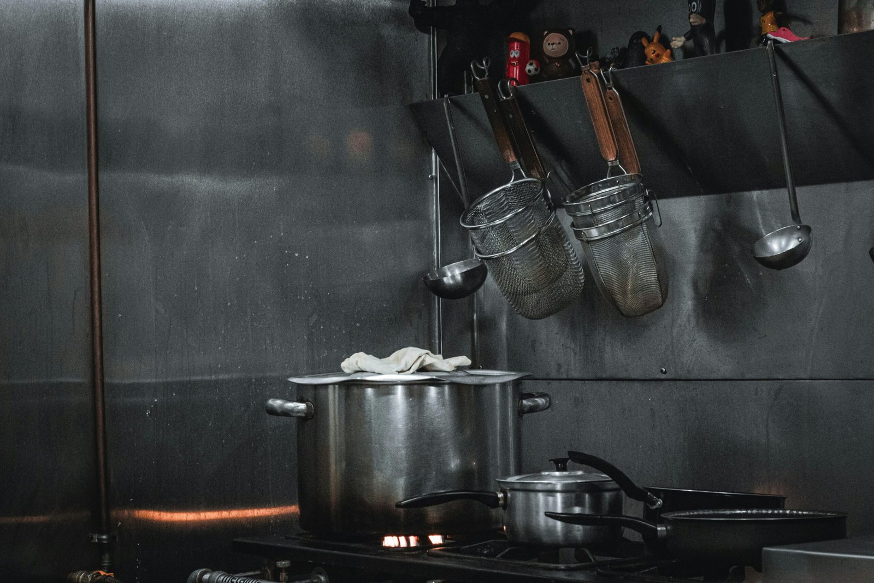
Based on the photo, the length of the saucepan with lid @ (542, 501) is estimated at 34 centimeters.
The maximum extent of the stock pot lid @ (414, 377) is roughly 38 centimeters.
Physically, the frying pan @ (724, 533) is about 41 centimeters in length.
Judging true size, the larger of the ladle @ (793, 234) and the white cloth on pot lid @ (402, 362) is the ladle.
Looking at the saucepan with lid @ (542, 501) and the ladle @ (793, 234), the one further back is the ladle.
